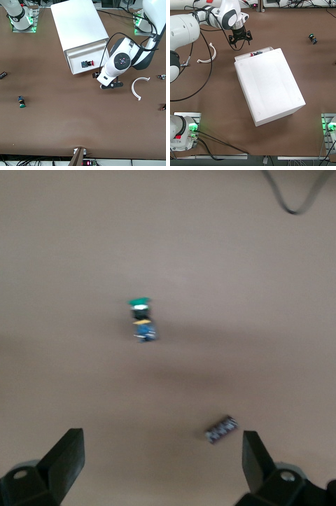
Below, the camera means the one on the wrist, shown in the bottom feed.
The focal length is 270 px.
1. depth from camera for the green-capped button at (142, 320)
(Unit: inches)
Around 19.1 in.
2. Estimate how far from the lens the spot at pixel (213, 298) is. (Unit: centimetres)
Close to 50.5 cm.
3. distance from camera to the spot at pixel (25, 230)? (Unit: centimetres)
Approximately 50.8 cm.
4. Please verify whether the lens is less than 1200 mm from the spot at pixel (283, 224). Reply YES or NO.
YES
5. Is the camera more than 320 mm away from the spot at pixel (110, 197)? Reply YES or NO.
YES
